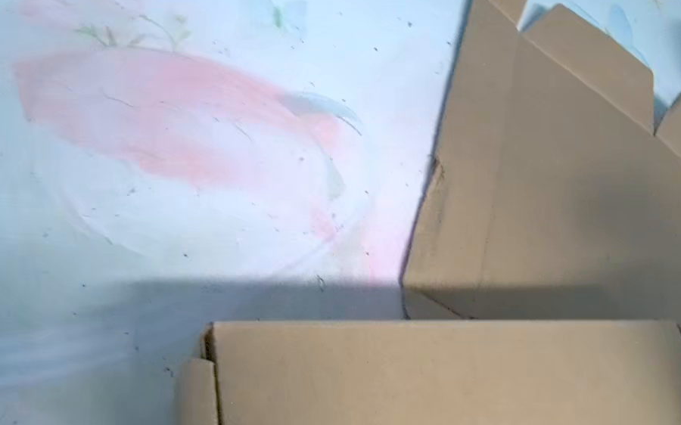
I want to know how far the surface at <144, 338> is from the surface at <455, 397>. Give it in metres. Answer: About 0.135 m
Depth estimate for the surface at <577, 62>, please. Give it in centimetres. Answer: About 49.0 cm
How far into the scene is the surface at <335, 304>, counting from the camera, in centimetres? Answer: About 26.6 cm
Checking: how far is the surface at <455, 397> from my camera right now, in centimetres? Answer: About 20.2 cm
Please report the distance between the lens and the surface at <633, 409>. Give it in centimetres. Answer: About 23.9 cm
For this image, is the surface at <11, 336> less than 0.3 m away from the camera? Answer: Yes
